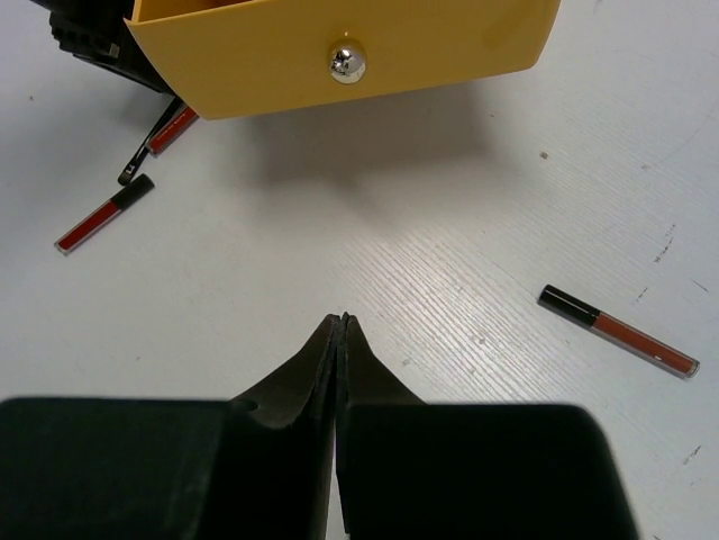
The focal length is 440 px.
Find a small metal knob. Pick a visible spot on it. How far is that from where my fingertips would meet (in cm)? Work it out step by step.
Where the fingertips would meet: pixel (341, 325), depth ≈ 14.9 cm
Small metal knob: pixel (348, 59), depth ≈ 23.5 cm
Forward = object depth - fingertip depth = 23.5 - 14.9 = 8.6 cm
Right of the fingertips ≈ 0.0 cm
Down from the fingertips ≈ -13.3 cm
Straight-line distance = sqrt(forward^2 + right^2 + down^2) = sqrt(8.6^2 + 0.0^2 + (-13.3)^2) = 15.8 cm
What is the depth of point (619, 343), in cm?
29.4
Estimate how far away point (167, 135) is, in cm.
41.6
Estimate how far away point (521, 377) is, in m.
0.30
